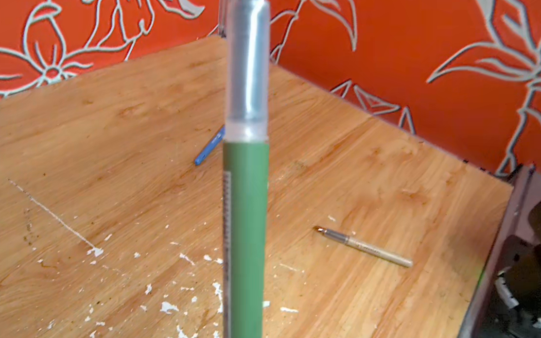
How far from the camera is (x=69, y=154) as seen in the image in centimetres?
45.5

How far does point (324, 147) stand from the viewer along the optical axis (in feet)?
1.88

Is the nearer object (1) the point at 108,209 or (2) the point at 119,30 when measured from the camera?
(1) the point at 108,209

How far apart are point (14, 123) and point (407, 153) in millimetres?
650

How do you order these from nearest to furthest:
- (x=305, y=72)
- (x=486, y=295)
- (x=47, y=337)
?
1. (x=47, y=337)
2. (x=486, y=295)
3. (x=305, y=72)

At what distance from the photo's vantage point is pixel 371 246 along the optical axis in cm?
42.2

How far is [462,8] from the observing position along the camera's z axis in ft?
2.01

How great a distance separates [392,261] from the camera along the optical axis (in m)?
0.42

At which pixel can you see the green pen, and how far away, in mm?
[244,245], 81 mm

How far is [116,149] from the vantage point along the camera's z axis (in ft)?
1.58

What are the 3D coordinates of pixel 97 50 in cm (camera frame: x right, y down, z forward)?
(-35.4, -22.4, 65.8)

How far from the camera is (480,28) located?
0.61 meters

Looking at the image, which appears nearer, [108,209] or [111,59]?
[108,209]

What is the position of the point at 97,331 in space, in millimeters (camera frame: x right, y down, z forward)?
(-166, 146, 290)

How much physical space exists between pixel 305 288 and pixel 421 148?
0.38 meters

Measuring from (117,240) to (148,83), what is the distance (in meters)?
0.36

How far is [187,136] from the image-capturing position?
534 millimetres

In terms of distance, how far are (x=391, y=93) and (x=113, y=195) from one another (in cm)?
59.0

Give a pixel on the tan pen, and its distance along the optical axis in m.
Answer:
(363, 247), 0.420 m
